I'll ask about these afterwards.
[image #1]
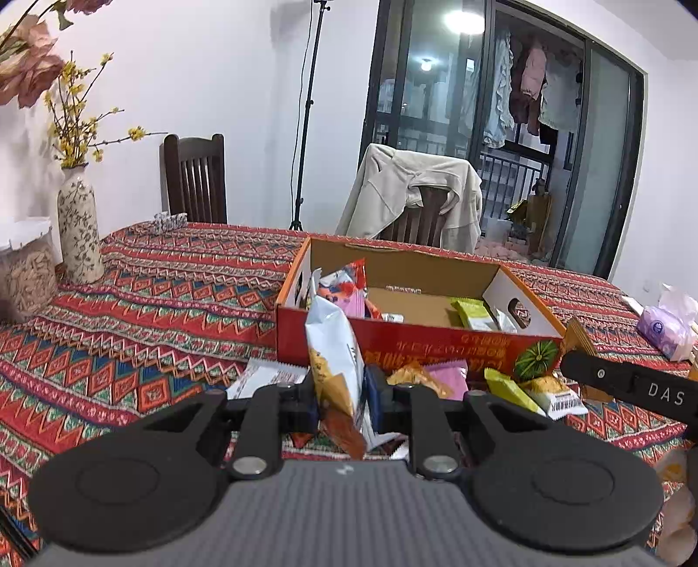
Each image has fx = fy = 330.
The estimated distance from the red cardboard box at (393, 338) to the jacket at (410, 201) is 1.056 meters.
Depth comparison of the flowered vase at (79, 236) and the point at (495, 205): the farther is the point at (495, 205).
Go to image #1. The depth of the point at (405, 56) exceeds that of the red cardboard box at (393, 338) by 1.375 meters.
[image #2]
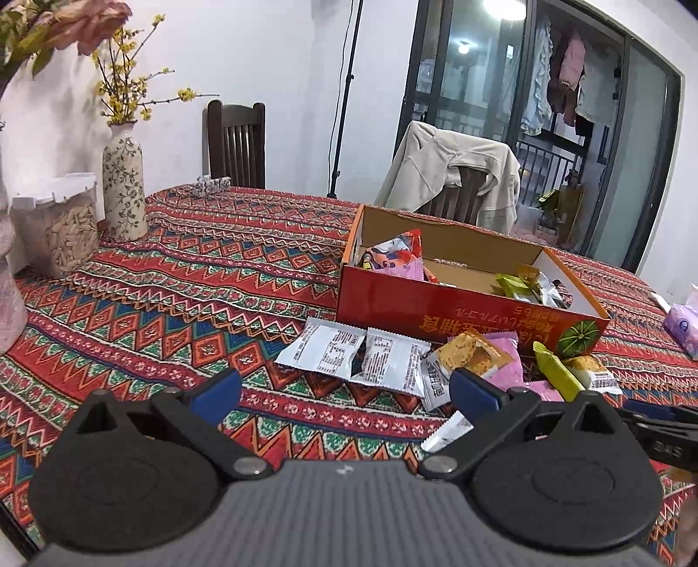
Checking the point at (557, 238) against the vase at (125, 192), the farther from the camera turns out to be the point at (557, 238).
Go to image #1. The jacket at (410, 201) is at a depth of 1.260 meters.
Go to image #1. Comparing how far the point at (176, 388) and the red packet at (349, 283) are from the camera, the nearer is the point at (176, 388).
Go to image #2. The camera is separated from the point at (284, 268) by 0.437 meters.
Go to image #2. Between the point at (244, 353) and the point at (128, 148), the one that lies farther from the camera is the point at (128, 148).
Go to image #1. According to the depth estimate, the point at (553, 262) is 2.306 meters from the camera.
